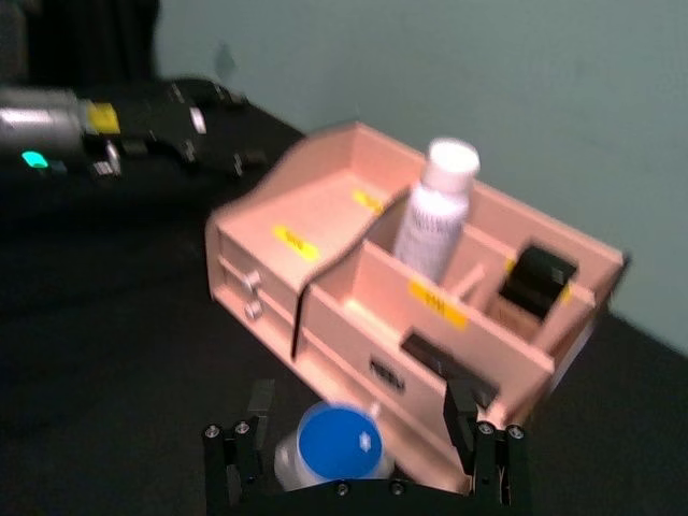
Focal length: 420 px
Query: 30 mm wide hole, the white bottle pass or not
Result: no
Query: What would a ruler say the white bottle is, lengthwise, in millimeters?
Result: 98
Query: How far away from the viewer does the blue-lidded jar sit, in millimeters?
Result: 257
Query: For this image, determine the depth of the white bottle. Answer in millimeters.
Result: 290
